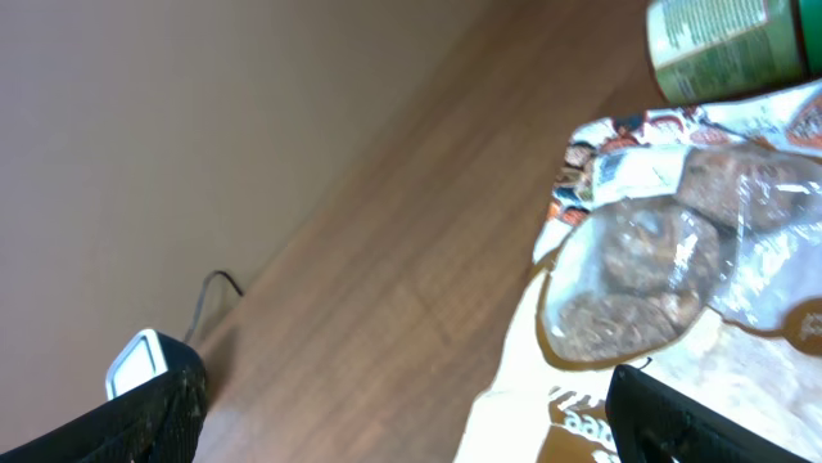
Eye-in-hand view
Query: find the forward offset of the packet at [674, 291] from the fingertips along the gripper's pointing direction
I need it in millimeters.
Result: 95 millimeters
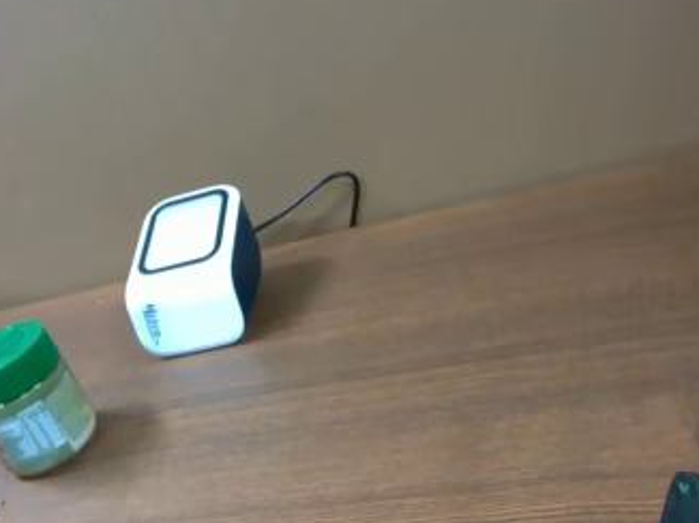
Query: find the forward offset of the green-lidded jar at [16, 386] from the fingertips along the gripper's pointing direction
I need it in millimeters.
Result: 281 millimeters
